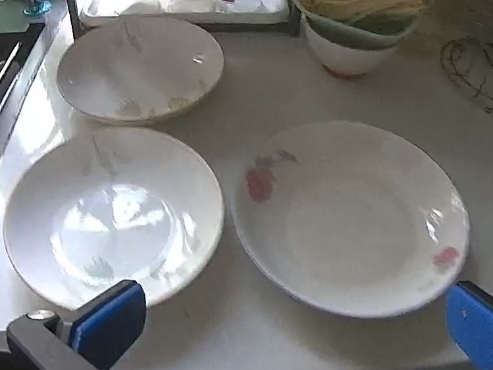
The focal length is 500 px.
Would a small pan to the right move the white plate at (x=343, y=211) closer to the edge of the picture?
No.

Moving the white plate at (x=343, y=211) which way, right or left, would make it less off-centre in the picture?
Left.

